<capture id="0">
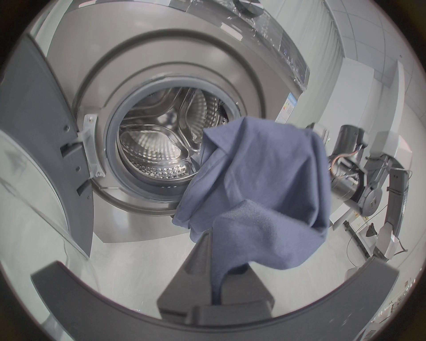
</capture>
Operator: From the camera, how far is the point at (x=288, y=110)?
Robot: Roughly 11.6 in.
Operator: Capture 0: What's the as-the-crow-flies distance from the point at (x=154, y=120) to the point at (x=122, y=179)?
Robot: Roughly 12.2 in.
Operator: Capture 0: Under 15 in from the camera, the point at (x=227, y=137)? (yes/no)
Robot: Yes.
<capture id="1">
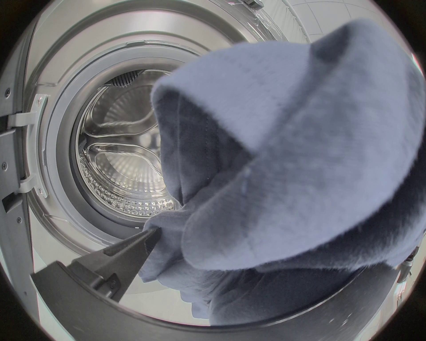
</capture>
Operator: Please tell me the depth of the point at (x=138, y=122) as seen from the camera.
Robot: Roughly 12.6 in.
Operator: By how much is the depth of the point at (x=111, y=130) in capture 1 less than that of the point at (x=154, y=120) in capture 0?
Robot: 5.4 in.
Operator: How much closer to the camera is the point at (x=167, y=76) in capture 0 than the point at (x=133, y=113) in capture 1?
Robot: 6.4 in.
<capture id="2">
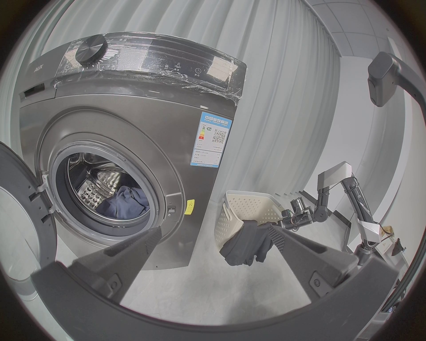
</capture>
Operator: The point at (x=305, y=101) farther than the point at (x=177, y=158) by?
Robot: Roughly 27.9 in.
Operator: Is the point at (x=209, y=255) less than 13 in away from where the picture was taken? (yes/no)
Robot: No.
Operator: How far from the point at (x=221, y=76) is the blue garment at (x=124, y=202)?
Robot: Roughly 21.1 in.
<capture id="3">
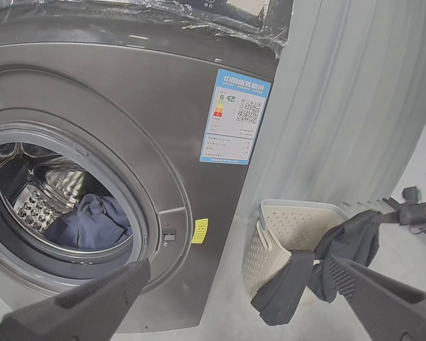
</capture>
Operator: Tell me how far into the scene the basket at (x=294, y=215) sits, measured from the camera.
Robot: Roughly 27.7 in.
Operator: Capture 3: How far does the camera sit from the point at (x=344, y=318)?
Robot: Roughly 22.2 in.
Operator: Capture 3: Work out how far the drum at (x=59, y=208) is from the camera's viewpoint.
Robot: Roughly 19.7 in.
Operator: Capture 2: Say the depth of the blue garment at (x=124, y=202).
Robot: Roughly 15.5 in.
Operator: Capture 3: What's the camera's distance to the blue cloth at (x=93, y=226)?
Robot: Roughly 17.1 in.
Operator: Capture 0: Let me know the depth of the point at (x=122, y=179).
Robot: Roughly 8.4 in.
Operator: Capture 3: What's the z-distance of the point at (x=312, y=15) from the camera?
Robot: Roughly 24.6 in.
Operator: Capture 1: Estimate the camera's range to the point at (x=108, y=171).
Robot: Roughly 12.7 in.
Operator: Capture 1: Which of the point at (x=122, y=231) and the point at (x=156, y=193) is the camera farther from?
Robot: The point at (x=156, y=193).
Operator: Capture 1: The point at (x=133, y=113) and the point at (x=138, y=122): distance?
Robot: Roughly 1.4 in.
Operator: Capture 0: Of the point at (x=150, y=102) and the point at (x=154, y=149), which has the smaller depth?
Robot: The point at (x=150, y=102).
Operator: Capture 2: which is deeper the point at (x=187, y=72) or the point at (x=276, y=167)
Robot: The point at (x=276, y=167).
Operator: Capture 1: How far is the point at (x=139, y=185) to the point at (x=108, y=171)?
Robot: Roughly 5.0 in.
